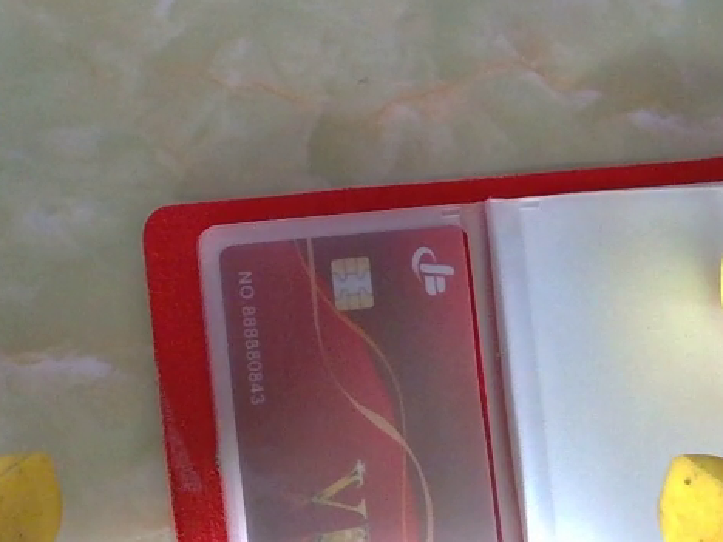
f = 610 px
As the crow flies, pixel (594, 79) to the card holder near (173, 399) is 5.0in.
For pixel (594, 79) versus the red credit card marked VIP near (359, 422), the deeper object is pixel (594, 79).
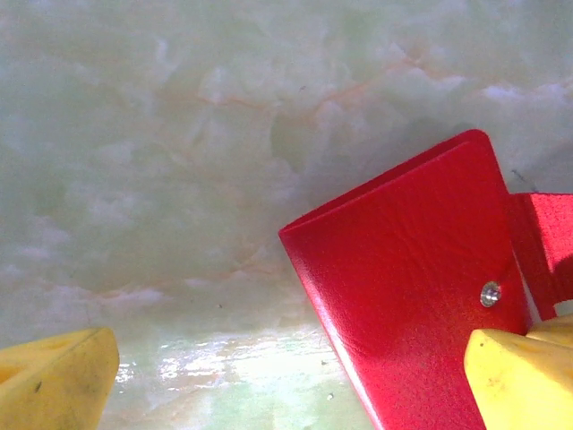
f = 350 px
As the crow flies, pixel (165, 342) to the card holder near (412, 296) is 3.4in.
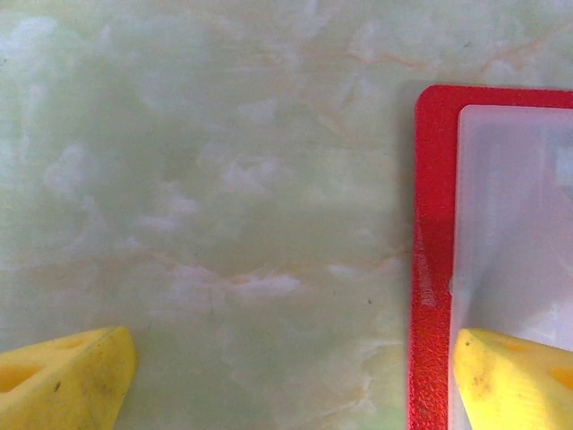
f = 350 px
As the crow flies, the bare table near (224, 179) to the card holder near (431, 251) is 2.4in.
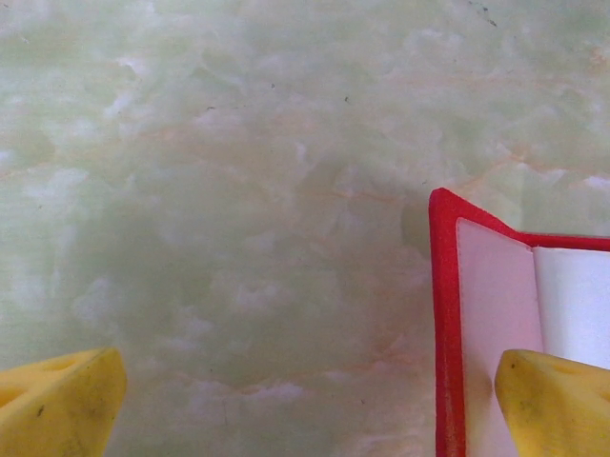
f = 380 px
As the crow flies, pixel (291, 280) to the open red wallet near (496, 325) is 2.5in.
